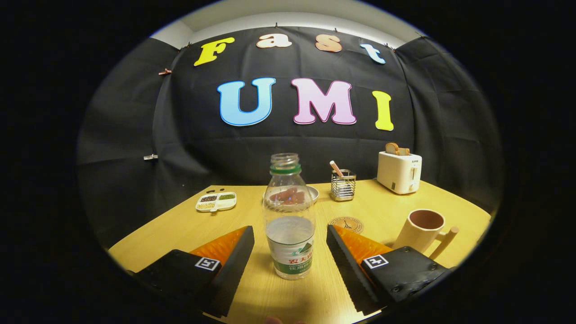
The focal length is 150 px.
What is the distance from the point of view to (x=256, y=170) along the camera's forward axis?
2.246ft

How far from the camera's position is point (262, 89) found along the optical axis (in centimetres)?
62.1

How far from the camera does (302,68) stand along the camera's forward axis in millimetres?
625

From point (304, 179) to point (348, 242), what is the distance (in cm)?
61.2

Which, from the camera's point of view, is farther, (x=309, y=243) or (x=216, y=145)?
(x=216, y=145)

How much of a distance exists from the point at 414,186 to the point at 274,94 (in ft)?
2.52

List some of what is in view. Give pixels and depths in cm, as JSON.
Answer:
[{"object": "bottle", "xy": [290, 220], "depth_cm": 13.2}]

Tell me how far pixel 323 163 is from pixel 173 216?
2.230 ft

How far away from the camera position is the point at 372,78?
68.3 cm

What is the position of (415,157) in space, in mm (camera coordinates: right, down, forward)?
(454, -45, 405)

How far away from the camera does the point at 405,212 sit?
307 mm

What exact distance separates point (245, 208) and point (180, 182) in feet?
1.81

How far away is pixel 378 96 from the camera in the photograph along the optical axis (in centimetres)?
70.5

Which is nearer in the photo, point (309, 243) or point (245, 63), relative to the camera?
point (309, 243)

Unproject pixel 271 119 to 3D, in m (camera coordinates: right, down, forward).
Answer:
(-0.100, -0.260, 0.651)

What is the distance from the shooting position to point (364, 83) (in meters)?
0.68

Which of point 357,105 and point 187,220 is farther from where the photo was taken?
point 357,105

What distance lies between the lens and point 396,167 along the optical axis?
0.45 meters
